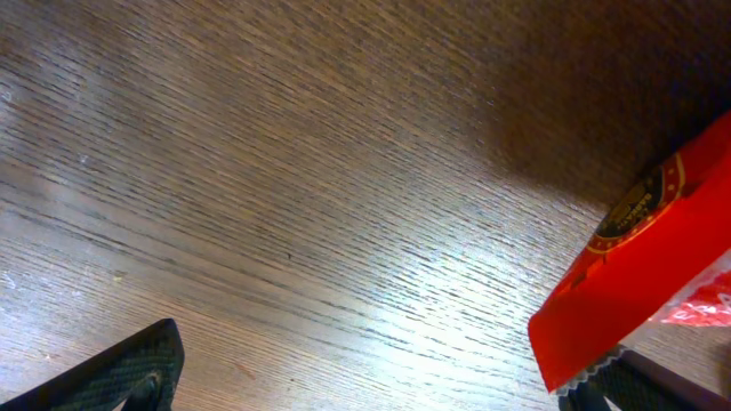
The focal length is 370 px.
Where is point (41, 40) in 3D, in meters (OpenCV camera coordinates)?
(-0.086, -0.044, 0.097)

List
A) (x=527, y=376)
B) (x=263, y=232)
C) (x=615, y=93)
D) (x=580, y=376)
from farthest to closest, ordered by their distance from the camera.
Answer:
(x=527, y=376) → (x=263, y=232) → (x=615, y=93) → (x=580, y=376)

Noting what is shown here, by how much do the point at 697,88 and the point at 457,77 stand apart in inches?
2.60

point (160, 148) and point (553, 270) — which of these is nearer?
point (160, 148)

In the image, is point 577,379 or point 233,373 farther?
point 233,373

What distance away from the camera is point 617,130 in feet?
0.350

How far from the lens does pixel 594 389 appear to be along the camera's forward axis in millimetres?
81

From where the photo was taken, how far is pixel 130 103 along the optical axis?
0.105 meters

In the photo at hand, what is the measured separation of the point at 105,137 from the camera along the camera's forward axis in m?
0.110

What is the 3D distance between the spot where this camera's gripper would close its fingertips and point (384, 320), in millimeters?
51

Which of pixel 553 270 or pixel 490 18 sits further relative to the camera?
pixel 553 270

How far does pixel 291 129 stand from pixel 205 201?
39 millimetres

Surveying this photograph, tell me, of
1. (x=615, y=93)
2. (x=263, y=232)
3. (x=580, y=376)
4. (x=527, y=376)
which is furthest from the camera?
(x=527, y=376)

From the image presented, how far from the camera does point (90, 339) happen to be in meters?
0.153

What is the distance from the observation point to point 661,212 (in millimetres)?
77

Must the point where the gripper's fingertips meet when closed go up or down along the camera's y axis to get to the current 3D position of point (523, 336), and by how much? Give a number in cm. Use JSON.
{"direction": "down", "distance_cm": 1.8}

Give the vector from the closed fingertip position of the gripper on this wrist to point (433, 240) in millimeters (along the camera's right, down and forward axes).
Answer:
(24, -22, 31)

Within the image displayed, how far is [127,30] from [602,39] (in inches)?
4.85

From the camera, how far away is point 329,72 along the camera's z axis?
100mm

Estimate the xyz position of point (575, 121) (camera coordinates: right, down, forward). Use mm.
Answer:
(60, -24, 105)

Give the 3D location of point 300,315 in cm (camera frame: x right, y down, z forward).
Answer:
(-2.6, 4.3, 14.4)

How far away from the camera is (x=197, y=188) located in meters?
0.118

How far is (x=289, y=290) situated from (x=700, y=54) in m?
0.143

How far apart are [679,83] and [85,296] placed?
209 millimetres

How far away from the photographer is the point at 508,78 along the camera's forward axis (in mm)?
100

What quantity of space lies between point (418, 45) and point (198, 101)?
6.3 centimetres

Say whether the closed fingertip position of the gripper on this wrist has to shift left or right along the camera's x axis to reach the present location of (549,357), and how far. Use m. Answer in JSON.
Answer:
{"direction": "right", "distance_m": 0.044}
